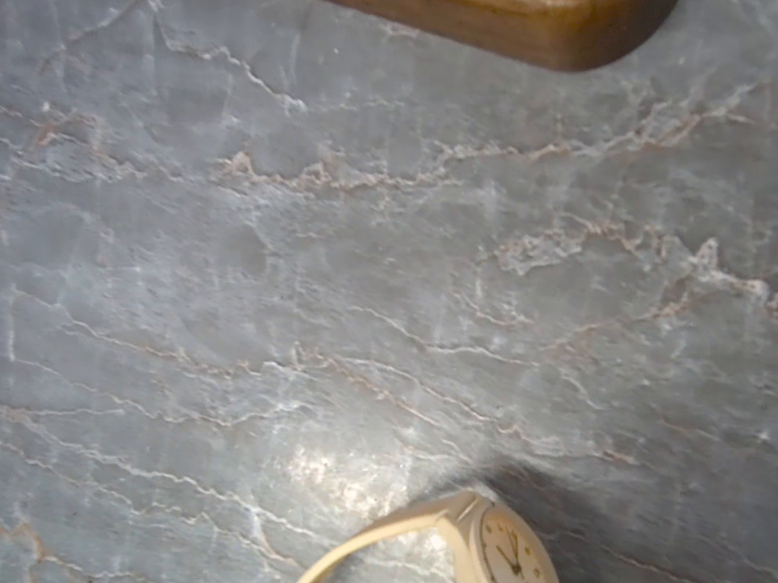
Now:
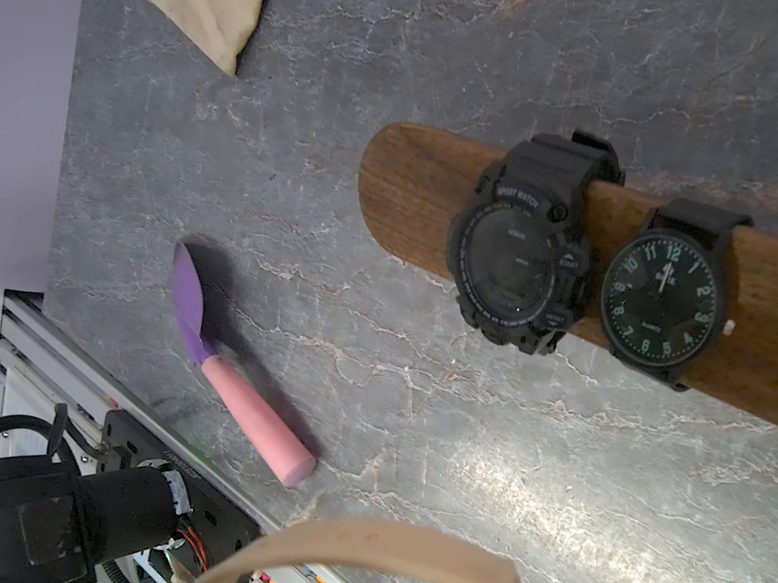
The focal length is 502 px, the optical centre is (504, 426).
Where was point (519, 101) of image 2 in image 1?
out of view
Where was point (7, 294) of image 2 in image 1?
out of view
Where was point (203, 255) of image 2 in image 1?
out of view
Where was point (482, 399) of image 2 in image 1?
[102, 176]
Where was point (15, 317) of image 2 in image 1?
out of view
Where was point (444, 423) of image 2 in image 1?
[38, 235]
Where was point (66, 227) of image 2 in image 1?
out of view
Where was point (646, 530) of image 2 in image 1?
[405, 383]
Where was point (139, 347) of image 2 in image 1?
out of view
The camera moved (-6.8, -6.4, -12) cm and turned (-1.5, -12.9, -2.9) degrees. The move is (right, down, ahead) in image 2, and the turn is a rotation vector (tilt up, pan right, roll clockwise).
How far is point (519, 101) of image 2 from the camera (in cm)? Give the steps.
In image 1: out of view, so can't triangulate
Depth: about 26.6 cm
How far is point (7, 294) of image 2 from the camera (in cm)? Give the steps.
In image 1: out of view, so can't triangulate
Depth: about 50.7 cm
